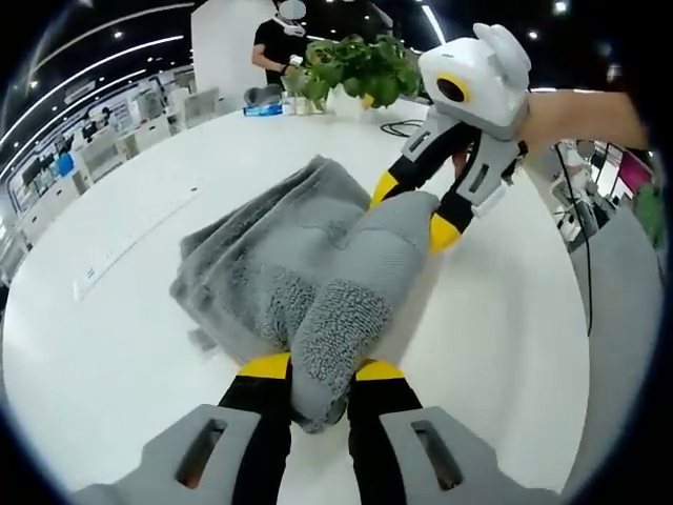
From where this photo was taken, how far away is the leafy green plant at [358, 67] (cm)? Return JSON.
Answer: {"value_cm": 42.7}
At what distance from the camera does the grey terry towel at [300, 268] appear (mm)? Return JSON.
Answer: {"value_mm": 135}
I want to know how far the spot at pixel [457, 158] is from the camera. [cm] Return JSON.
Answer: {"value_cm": 17.7}
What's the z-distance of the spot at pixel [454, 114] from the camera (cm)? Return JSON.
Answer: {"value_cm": 13.7}
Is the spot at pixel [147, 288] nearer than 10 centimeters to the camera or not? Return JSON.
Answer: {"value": false}
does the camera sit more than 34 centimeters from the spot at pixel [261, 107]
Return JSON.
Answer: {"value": true}
